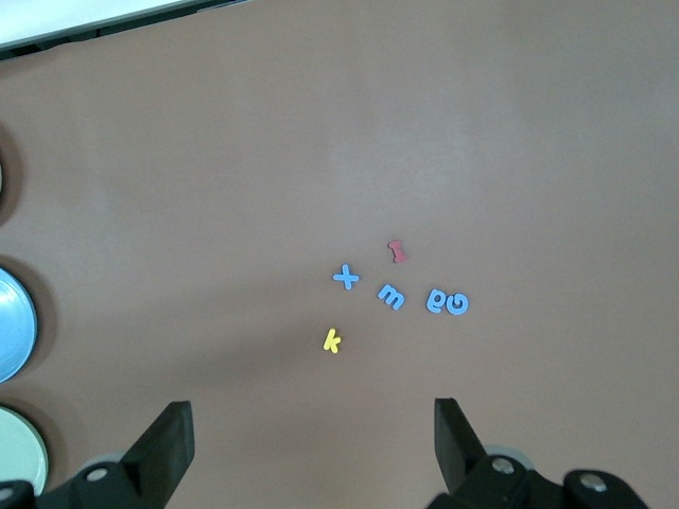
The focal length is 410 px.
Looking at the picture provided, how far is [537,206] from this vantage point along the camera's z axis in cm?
58.8

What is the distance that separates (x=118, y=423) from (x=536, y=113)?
0.780 meters

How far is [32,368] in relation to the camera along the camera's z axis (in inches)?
24.86

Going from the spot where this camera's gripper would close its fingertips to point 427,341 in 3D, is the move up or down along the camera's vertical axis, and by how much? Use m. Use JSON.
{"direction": "down", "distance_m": 0.068}

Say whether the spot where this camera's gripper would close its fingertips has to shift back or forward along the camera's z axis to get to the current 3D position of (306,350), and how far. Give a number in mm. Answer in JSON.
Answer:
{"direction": "forward", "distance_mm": 454}

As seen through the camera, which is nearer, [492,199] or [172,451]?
[172,451]

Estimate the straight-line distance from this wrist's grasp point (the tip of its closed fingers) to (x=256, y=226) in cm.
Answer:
46.3

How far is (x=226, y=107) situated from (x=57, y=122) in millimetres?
249

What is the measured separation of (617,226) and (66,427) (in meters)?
0.891

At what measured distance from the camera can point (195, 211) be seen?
0.600 metres

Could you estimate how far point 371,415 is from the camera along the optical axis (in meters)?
0.626

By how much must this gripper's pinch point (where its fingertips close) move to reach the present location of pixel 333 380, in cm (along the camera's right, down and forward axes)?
(-0.2, 12.8, 45.8)

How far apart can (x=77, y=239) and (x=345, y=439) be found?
50.5 centimetres

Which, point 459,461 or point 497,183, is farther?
point 497,183

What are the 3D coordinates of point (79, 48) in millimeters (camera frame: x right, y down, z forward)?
(-374, -296, 579)

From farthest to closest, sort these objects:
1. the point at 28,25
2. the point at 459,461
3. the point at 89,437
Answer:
the point at 89,437 > the point at 28,25 > the point at 459,461

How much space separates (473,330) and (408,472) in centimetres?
24.5

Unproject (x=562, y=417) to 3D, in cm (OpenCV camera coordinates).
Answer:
(33.7, 24.6, 62.0)

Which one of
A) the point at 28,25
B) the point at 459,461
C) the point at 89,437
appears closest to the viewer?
the point at 459,461

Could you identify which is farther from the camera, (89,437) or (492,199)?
(89,437)

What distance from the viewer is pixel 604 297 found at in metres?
0.599

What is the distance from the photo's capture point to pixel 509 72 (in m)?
0.570

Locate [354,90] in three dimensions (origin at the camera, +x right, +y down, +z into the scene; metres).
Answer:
(0.018, -0.233, 0.577)

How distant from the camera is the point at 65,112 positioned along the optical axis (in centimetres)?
58.9

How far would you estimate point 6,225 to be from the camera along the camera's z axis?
0.608 m

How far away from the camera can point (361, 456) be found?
633 mm

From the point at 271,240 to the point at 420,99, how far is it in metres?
0.293
